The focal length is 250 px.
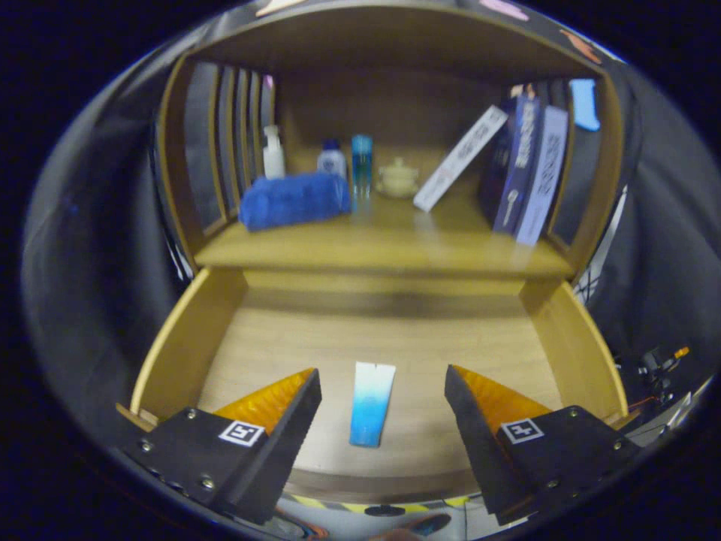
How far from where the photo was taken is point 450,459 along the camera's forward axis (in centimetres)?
17.2

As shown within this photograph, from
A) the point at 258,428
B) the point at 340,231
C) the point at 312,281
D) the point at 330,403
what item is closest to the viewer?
the point at 258,428

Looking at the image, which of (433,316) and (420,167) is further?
(420,167)

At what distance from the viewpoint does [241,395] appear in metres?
0.244

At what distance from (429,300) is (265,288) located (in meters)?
0.283

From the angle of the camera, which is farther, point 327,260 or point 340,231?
point 340,231

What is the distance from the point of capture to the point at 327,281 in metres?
0.398

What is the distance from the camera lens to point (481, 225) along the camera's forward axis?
366 millimetres

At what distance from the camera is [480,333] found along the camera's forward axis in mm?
324

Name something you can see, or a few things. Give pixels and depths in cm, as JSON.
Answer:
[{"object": "white bottle", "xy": [273, 152], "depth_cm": 42.6}, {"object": "blue pouch", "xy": [294, 199], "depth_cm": 33.2}, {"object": "blue bottle", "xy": [360, 163], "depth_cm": 44.4}, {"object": "wooden drawer", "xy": [188, 341], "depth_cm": 24.2}, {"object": "flat tube", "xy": [372, 403], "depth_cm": 22.3}, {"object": "small cream jar", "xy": [396, 178], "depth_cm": 43.3}]

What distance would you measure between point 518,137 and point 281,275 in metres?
0.442

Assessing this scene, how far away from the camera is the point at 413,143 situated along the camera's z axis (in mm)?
475

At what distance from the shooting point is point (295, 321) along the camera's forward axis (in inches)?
13.92

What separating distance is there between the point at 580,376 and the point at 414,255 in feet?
0.933

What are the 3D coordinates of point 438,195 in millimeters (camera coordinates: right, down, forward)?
(129, -147, 385)

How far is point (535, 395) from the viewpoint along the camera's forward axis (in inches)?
8.61

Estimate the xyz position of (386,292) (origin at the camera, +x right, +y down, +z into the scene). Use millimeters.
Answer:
(42, 42, 403)

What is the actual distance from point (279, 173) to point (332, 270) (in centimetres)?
33.0
